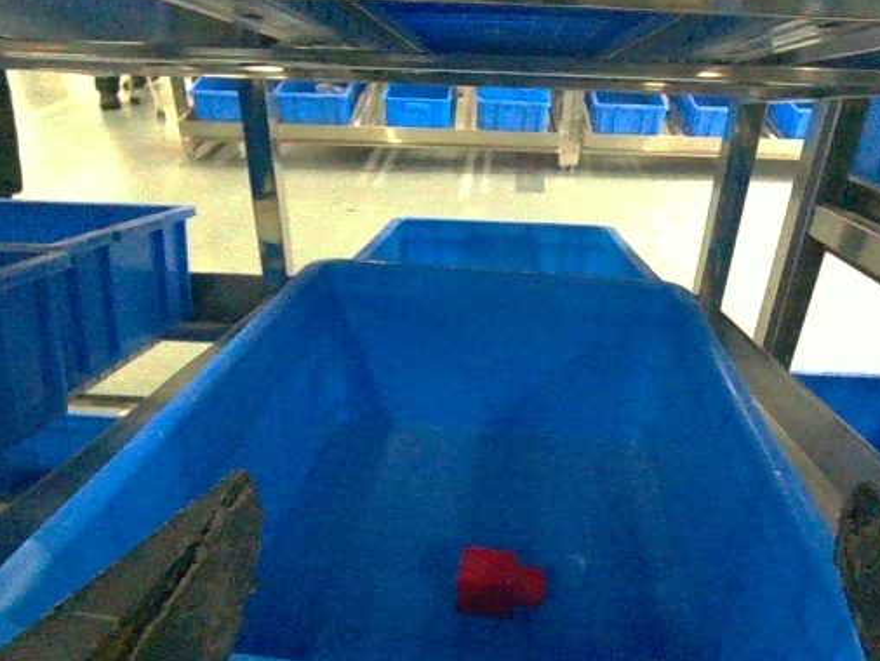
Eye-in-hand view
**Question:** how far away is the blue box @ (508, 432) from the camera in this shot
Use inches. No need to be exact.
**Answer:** About 26 inches.

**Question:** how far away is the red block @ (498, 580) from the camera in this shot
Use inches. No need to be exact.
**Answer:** About 18 inches.

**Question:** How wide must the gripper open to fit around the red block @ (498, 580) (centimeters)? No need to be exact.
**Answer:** Looks like 4 centimeters.

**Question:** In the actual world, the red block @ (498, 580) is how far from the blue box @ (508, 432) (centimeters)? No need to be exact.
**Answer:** The distance is about 22 centimeters.

